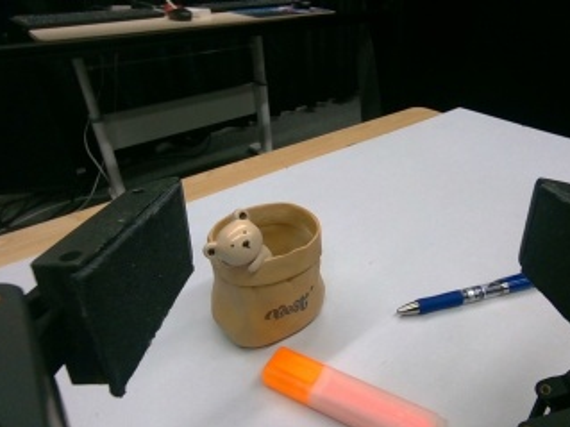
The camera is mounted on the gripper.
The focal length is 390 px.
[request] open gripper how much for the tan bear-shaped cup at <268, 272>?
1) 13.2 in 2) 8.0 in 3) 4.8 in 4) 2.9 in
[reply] 4
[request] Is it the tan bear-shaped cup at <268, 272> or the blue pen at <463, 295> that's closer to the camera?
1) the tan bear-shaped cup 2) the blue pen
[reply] 1
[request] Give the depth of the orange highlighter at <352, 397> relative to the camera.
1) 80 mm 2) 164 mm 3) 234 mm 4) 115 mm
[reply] 3
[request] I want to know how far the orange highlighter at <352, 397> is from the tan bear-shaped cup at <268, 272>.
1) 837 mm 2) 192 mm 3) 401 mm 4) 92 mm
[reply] 4
